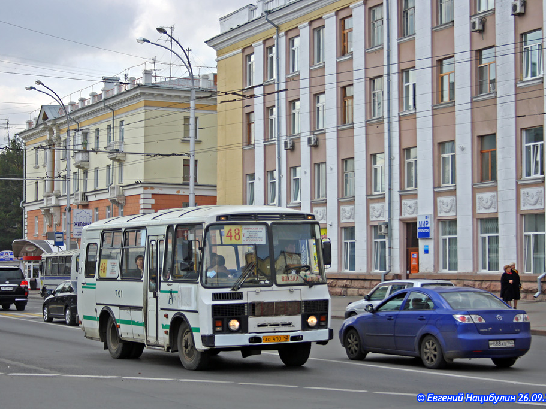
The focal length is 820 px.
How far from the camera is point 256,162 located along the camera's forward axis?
42.8 metres

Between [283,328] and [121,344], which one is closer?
[283,328]

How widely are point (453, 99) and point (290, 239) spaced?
2040 centimetres

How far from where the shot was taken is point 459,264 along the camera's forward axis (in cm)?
3119

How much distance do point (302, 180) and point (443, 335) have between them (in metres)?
27.4

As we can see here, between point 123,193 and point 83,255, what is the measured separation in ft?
137

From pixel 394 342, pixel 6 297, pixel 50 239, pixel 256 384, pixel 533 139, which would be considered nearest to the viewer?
pixel 256 384

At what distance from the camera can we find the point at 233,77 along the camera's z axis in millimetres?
44948

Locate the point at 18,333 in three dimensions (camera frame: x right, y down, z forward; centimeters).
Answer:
(-684, 346, 2188)

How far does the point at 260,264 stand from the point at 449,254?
20556 millimetres

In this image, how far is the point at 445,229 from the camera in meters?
32.3

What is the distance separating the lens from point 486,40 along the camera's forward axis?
30.1 meters

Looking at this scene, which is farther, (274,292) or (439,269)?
(439,269)

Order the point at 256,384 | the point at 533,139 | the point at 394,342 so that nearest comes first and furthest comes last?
the point at 256,384
the point at 394,342
the point at 533,139

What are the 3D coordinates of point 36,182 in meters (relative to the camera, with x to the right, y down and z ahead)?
(-21.51, -1.96, 74.03)

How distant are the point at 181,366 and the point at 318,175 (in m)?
25.9

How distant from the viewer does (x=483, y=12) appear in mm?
30241

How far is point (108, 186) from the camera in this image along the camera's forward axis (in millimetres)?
60062

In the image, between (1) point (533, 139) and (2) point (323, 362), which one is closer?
(2) point (323, 362)

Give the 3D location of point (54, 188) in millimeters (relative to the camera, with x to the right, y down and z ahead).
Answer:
(-18955, -1402, 70615)

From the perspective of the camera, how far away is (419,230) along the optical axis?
32877mm

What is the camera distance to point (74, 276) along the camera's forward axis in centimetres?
3843

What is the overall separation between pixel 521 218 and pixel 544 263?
1810mm
